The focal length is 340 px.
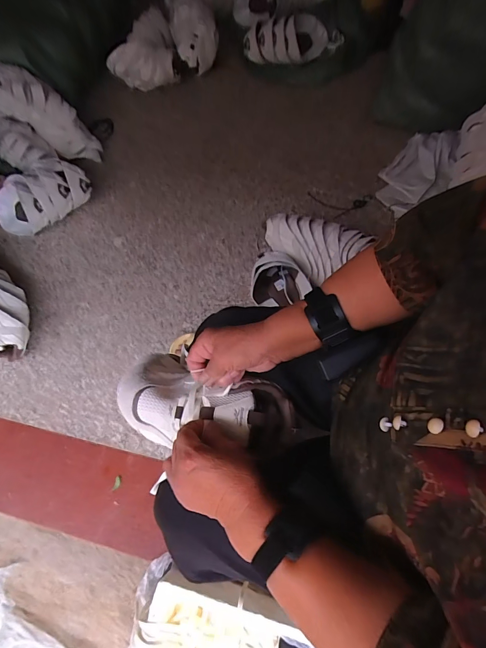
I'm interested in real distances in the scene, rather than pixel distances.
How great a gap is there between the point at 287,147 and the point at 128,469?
110.0 centimetres

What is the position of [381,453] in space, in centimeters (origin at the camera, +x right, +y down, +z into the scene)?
(13.1, 12.4, 29.8)

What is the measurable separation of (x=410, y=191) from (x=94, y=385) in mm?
1044

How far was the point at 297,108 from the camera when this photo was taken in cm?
119.1

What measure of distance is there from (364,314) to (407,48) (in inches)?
38.68

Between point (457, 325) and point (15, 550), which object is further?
point (15, 550)

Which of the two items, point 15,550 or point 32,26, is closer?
point 15,550

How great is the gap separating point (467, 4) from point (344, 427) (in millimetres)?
915

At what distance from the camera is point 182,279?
1071mm

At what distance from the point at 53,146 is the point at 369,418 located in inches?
60.59

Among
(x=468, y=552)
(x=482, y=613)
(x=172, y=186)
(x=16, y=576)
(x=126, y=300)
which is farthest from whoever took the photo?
(x=172, y=186)

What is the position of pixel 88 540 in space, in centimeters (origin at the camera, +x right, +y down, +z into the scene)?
(-35.6, 51.0, 76.4)

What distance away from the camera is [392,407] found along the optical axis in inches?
9.79

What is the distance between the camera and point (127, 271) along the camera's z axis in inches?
44.17

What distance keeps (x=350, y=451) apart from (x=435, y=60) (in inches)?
35.29

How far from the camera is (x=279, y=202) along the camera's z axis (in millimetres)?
1121

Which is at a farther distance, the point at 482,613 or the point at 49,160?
the point at 49,160

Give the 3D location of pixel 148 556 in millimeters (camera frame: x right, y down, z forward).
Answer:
(-212, 534, 733)

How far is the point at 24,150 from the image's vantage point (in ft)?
4.376

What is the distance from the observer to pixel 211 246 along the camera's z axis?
3.601 ft

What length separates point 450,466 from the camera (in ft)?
0.624

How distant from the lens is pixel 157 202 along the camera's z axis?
1239 millimetres

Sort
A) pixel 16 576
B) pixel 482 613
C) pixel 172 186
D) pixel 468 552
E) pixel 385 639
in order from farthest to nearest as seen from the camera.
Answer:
pixel 172 186 > pixel 16 576 > pixel 385 639 > pixel 468 552 > pixel 482 613
